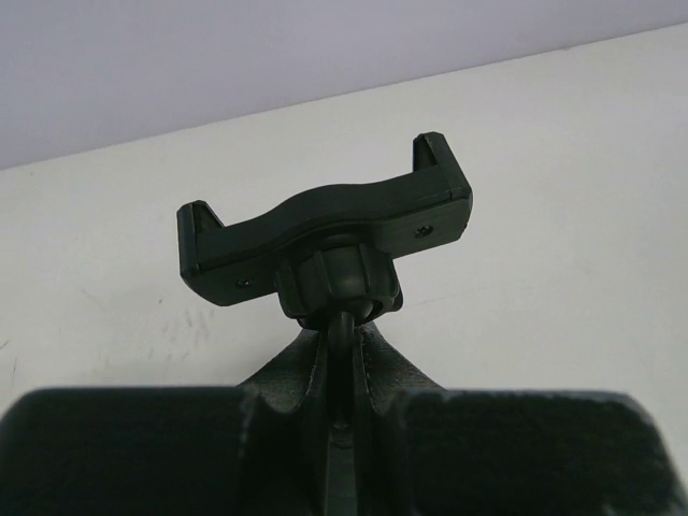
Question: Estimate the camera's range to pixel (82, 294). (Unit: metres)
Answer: 0.369

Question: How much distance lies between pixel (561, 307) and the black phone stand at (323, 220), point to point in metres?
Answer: 0.283

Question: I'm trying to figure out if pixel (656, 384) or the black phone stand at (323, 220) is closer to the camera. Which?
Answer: black phone stand at (323, 220)

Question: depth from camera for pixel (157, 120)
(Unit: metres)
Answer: 0.444

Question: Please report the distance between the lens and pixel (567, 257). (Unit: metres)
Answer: 0.342

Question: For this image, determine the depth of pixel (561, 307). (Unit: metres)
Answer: 0.323

